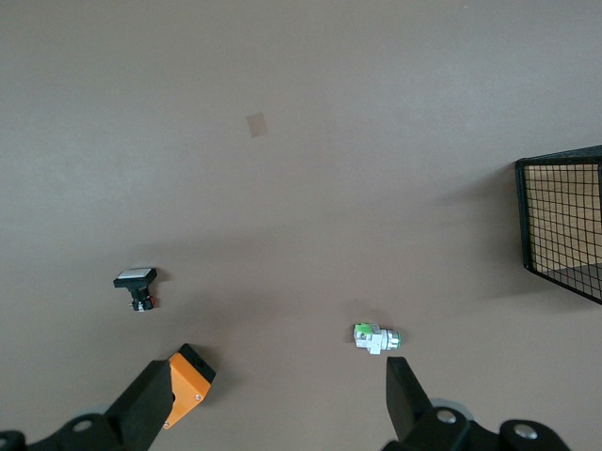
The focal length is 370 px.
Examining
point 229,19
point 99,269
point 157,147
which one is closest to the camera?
point 229,19

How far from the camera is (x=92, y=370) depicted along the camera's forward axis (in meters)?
0.574

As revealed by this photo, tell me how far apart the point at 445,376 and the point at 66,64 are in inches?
27.79

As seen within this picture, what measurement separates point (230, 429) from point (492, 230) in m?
0.503

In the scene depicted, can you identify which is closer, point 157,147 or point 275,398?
point 157,147

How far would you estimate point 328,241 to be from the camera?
0.522 m

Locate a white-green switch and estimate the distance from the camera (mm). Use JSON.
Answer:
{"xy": [376, 337], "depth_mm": 505}

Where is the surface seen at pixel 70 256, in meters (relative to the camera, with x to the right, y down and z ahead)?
(-0.351, 0.040, 0.543)

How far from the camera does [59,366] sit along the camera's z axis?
0.575 m

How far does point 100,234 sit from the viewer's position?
0.536 meters

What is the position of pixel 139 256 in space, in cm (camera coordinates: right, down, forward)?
(-24.4, 4.1, 53.9)

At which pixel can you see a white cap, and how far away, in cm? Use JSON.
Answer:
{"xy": [137, 284], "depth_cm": 50.9}

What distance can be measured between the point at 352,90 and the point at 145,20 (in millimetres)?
292

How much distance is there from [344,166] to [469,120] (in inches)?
6.99

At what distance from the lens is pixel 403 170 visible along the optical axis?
19.72 inches

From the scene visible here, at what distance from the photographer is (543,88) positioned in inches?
18.72

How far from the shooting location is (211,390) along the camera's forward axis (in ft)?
1.873

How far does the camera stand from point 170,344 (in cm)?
56.0
